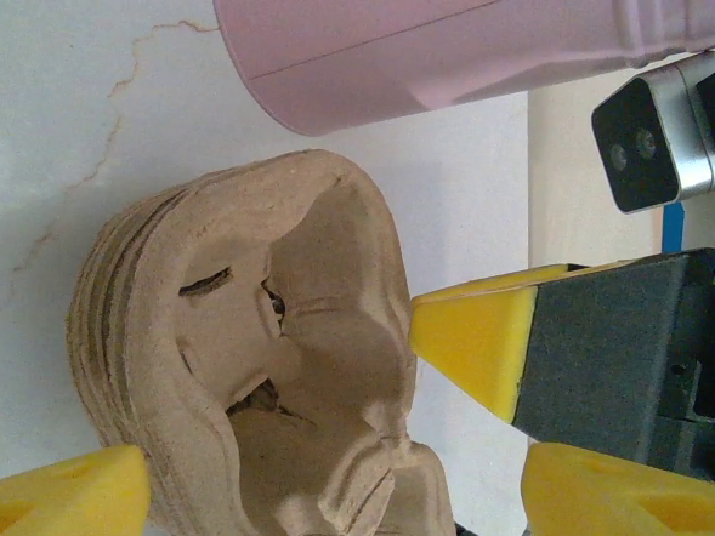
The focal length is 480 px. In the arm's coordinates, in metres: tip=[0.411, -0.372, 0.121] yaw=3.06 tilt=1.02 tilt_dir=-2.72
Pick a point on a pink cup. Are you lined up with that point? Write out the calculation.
Pink cup: at (448, 55)
Going straight down, the gripper lands at: (238, 441)
Error right in the image ≈ 0.072 m
Error up in the image ≈ 0.108 m
Image right, in the arm's axes = (cos(yaw), sin(yaw)) = (cos(3.06), sin(3.06)) = (-0.997, 0.082)
Image up, in the arm's axes = (-sin(yaw), cos(yaw)) = (-0.082, -0.997)
Move = error right × image right + error up × image up = 0.072 × (-0.997, 0.082) + 0.108 × (-0.082, -0.997) = (-0.081, -0.102) m
Goal = tip + move = (0.411, -0.372) + (-0.081, -0.102) = (0.330, -0.474) m
Distance to move = √((-0.081)² + (-0.102)²) = 0.130 m
Lined up (within 0.02 m)? 0.130 ≥ 0.02, so no
